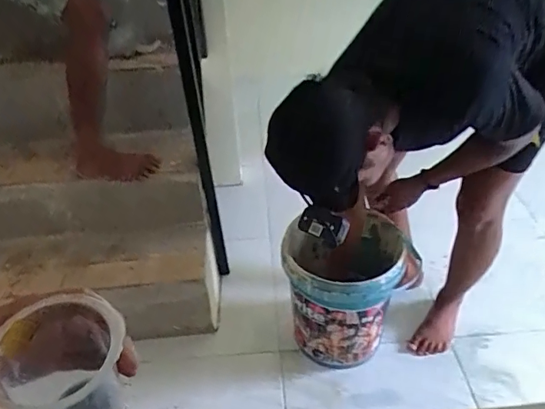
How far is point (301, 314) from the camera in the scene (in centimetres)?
126.6

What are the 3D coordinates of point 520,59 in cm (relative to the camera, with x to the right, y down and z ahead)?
(43.6, -25.4, 85.3)

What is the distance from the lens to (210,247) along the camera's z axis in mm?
1467

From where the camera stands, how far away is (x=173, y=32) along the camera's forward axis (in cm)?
123.7

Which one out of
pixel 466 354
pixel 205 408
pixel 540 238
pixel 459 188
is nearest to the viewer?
pixel 459 188

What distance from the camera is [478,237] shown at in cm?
118.9

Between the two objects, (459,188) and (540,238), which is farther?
(540,238)

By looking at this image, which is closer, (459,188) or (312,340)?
(459,188)

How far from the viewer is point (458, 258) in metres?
1.294

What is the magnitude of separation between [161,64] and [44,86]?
0.339 m

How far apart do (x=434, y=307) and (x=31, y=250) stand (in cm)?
118.8

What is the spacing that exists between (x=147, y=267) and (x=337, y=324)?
57.9cm

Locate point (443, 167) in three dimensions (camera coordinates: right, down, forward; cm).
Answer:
(39.3, -8.6, 111.5)

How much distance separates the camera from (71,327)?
39.2 centimetres

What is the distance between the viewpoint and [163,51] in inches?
50.64

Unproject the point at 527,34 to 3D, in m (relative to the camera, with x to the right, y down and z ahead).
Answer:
(0.425, -0.282, 0.809)

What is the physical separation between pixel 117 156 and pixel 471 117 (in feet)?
3.040

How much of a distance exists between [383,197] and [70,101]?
2.919ft

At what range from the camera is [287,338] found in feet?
4.707

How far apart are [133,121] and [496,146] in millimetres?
952

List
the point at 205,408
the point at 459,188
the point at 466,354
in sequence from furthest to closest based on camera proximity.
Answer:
the point at 466,354 → the point at 205,408 → the point at 459,188

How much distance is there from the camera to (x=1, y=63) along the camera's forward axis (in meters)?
1.372

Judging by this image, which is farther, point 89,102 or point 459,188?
point 89,102
